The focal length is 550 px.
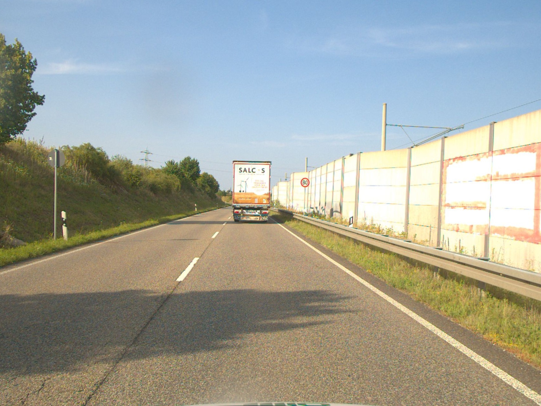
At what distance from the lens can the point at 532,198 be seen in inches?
698

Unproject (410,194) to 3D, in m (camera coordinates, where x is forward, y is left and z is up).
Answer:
(30.27, -7.73, 0.43)

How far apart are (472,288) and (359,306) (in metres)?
2.18

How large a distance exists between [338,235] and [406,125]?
1865 cm

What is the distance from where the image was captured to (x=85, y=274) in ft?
35.9

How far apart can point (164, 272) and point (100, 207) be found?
25.0 meters

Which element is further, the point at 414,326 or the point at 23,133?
the point at 23,133

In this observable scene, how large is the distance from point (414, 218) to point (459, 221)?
19.7ft

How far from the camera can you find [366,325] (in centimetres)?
687

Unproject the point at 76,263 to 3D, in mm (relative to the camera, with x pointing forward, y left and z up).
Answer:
(12760, 4577, -1361)

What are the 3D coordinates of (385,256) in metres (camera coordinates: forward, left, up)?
(13.17, -2.76, -1.23)

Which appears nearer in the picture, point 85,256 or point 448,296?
point 448,296

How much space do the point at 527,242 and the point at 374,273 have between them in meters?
8.62

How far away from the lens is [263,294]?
8.96 metres

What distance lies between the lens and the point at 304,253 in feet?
53.4

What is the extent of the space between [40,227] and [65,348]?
689 inches

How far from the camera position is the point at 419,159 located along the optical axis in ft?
95.3

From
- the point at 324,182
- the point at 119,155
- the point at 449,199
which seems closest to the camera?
the point at 449,199

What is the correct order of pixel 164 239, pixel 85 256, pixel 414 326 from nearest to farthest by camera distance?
pixel 414 326
pixel 85 256
pixel 164 239

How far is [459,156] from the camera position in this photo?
23.8 metres

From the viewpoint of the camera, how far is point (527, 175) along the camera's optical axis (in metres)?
18.1

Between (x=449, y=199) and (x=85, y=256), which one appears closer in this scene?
(x=85, y=256)

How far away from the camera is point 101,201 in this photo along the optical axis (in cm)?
3709
